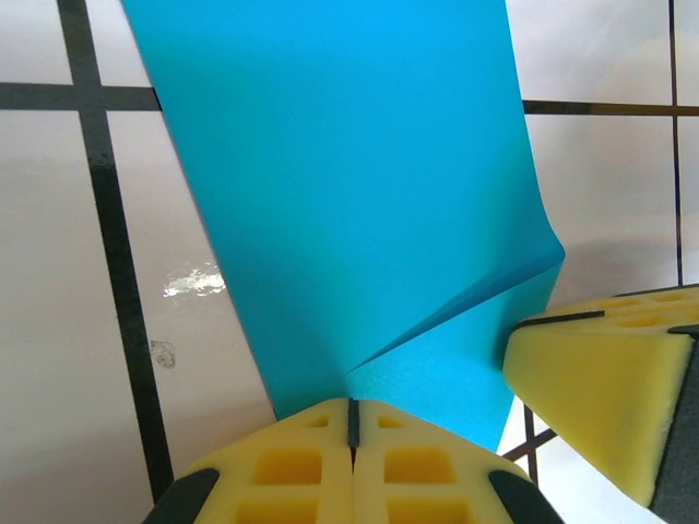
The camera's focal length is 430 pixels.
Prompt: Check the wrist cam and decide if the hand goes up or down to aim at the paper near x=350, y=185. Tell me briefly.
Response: Move the hand up.

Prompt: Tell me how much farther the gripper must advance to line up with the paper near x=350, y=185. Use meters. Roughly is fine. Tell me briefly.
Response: That'd be 0.02 m.

